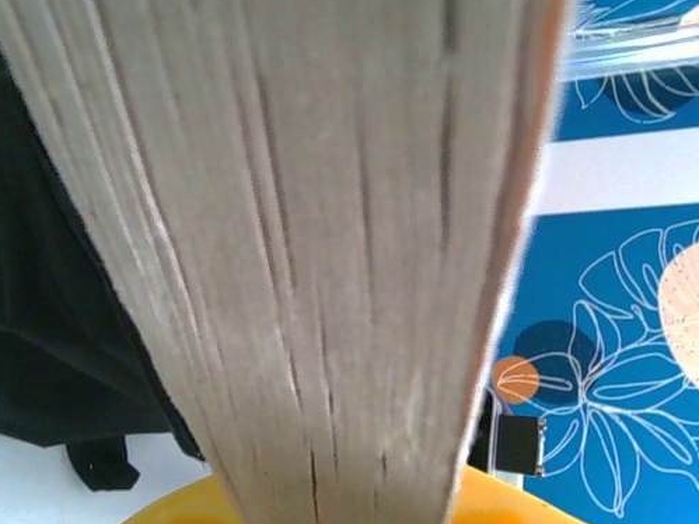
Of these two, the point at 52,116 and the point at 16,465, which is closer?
the point at 52,116

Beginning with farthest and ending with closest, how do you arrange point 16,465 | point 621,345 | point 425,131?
1. point 621,345
2. point 16,465
3. point 425,131

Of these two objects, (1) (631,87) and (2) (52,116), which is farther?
(1) (631,87)

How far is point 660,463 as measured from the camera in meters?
0.652

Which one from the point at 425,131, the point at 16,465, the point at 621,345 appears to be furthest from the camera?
the point at 621,345

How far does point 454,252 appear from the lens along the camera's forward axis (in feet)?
0.150

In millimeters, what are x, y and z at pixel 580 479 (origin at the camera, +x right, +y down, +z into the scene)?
(283, 267, 666)

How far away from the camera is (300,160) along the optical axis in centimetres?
4.4

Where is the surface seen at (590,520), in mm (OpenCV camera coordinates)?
(289, 310, 650)

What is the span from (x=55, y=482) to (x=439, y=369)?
0.296m

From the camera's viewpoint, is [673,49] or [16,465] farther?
[673,49]

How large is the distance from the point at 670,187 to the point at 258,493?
835 millimetres

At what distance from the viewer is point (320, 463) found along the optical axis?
5.7 centimetres

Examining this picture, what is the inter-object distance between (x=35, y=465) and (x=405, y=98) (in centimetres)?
29.8

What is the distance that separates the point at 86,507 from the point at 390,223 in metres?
0.323

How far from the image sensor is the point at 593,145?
0.800 meters

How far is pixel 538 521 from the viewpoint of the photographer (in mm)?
67

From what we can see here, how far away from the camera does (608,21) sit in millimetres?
772

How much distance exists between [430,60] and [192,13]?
1.8 cm

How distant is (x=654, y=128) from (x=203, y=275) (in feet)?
2.883

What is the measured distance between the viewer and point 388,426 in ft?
0.176

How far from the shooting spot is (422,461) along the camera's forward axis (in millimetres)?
55

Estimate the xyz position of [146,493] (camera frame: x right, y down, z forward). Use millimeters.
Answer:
(-132, 151, 350)
